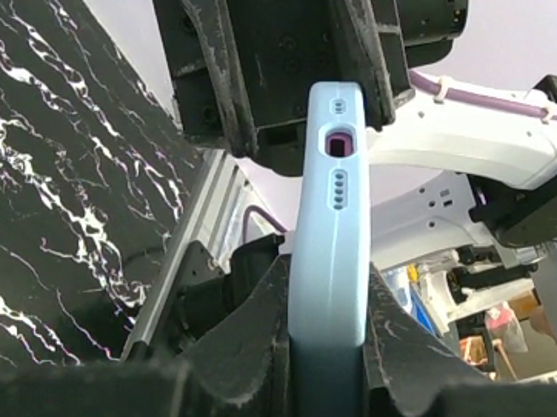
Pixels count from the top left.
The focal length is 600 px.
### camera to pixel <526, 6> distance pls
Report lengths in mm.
About 722 mm from the camera.

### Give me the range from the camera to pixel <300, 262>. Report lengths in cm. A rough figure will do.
Looks like 10 cm.

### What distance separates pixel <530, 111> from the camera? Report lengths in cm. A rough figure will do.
Its depth is about 41 cm.

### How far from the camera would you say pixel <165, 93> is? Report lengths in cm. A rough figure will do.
Around 80 cm.

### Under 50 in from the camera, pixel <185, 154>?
Yes

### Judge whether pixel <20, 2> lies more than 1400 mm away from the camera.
No

